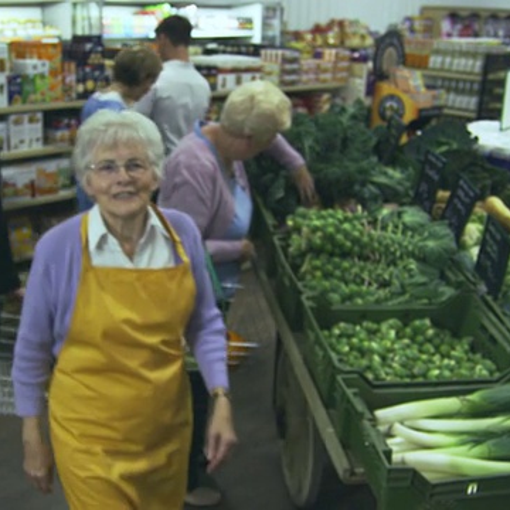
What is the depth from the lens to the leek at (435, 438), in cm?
206.4
